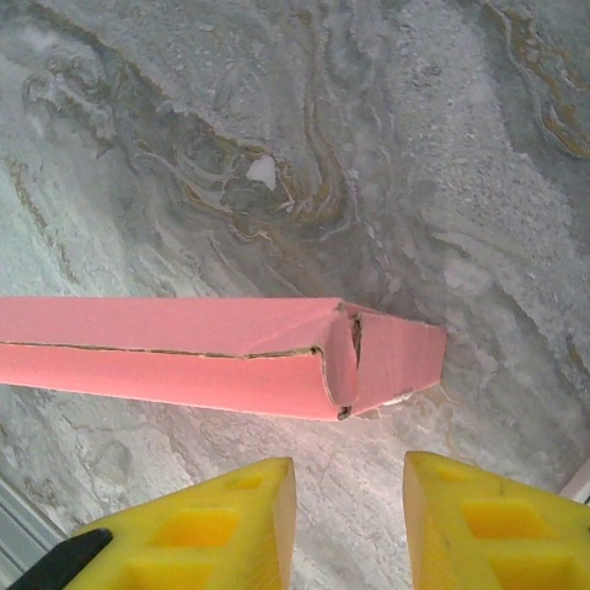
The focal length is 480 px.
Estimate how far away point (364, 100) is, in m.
0.262
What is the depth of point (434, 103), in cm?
24.8
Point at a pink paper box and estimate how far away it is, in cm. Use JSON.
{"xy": [320, 359], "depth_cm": 11.3}
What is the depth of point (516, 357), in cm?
23.2
